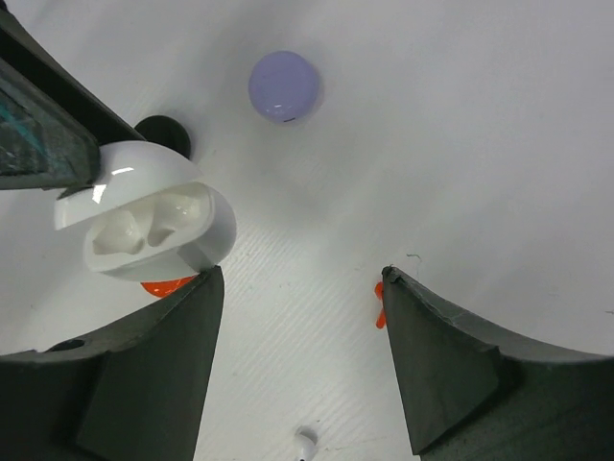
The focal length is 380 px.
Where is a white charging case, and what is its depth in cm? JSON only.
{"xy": [163, 226], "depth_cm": 11.5}
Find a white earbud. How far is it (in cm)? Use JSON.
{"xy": [305, 446], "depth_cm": 26.7}
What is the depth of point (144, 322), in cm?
8.9
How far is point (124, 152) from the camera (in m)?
0.100
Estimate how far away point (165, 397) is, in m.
0.088
